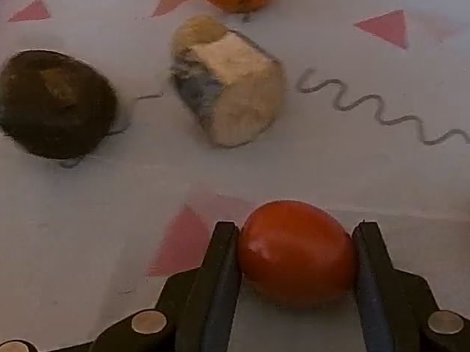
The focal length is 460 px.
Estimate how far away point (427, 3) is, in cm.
20.7
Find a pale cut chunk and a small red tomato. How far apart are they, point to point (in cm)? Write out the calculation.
Pale cut chunk: at (231, 81), depth ≈ 13.8 cm
Small red tomato: at (298, 253), depth ≈ 10.3 cm
Difference in the image plane ≈ 4.7 cm
Depth difference = 13.8 - 10.3 = 3.5 cm
Total distance = √(difference in the image plane² + depth difference²) = √(4.7² + 3.5²) = 5.9 cm
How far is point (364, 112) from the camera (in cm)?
16.5
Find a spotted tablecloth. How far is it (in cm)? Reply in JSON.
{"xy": [455, 55], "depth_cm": 18.3}
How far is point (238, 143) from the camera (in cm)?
15.5
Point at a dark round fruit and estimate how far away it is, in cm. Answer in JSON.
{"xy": [56, 104], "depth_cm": 14.1}
